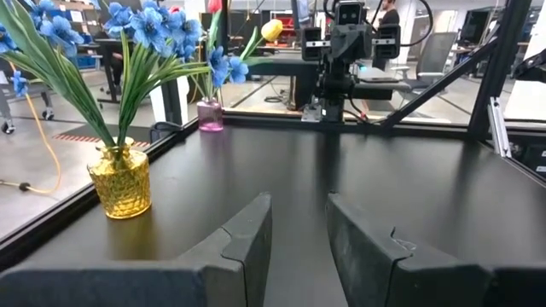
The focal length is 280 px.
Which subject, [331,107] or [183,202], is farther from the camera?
[331,107]

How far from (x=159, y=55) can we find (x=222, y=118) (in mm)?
430

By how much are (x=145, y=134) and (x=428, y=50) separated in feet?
11.67

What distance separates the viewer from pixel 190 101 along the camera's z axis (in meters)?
4.54

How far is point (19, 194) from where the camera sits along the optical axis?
197.6 cm

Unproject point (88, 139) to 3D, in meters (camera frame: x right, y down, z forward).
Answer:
(-2.042, -0.185, 2.991)

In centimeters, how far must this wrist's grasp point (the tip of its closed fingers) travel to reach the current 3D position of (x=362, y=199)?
33.9

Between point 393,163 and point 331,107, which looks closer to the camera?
point 393,163

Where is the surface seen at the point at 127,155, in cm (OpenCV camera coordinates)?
(-19.7, -0.1, 36.6)

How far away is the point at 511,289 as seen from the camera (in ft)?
0.12

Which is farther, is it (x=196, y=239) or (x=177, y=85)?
(x=177, y=85)

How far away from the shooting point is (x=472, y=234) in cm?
34.5

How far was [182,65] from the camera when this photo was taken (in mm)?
310

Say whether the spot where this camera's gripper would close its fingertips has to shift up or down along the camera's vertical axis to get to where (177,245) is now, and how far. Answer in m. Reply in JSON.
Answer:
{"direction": "down", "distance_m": 0.087}

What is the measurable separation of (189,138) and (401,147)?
1.625 feet

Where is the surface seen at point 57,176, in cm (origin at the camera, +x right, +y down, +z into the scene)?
(-175.7, 16.6, 220.5)

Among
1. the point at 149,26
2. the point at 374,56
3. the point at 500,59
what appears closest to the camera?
the point at 149,26

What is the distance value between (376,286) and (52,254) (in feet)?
1.25

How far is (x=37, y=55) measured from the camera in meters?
0.27

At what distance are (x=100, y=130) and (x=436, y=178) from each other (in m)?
0.53

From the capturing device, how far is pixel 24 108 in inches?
149.26

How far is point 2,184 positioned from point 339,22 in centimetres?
273.6

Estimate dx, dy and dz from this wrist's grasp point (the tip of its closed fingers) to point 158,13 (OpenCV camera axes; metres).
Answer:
(-0.116, -0.149, 0.139)

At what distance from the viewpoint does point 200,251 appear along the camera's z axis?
6.2cm

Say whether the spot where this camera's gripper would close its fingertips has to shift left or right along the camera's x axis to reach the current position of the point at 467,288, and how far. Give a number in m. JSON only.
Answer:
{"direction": "right", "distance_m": 0.017}

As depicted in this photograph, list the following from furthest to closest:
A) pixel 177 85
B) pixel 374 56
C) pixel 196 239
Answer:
pixel 177 85 > pixel 374 56 > pixel 196 239

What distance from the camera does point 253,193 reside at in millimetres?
437
